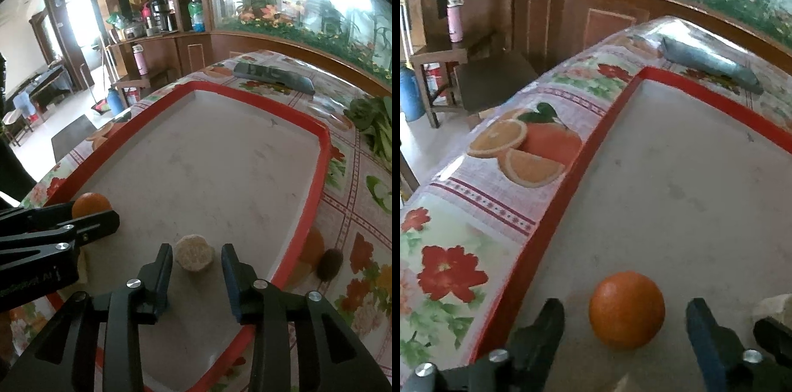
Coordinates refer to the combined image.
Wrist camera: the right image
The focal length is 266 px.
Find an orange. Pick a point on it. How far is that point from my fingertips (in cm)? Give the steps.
Where the fingertips would meet: pixel (623, 303), depth ≈ 13.1 cm
Orange: pixel (627, 309), depth ≈ 10.3 cm
Ahead = object depth - fingertip depth = 10.3 - 13.1 = -2.8 cm
Right of the fingertips ≈ 0.2 cm
Down from the fingertips ≈ -0.5 cm
Straight-line distance = √(ahead² + right² + down²) = √((-2.8)² + 0.2² + (-0.5)²) = 2.9 cm
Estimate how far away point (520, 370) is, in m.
0.069
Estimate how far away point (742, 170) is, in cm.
21.4
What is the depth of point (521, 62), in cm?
74.5
